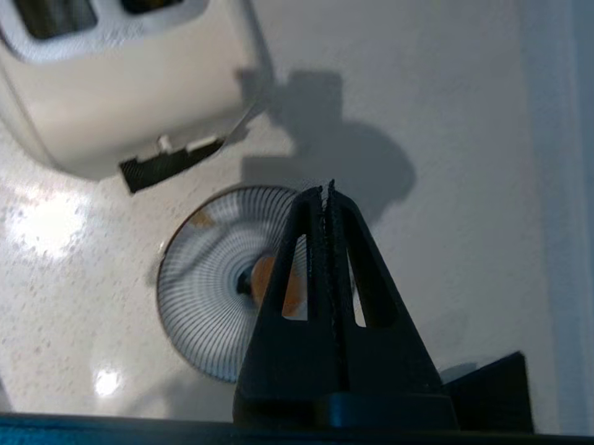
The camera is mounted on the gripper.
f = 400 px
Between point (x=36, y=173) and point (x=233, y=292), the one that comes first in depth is point (x=36, y=173).
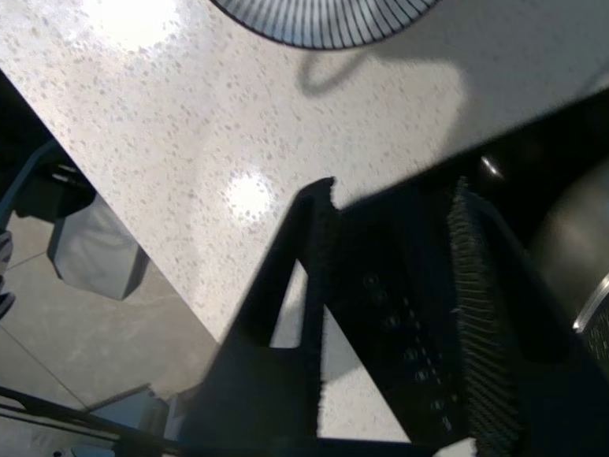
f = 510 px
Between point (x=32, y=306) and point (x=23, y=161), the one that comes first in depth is point (x=23, y=161).
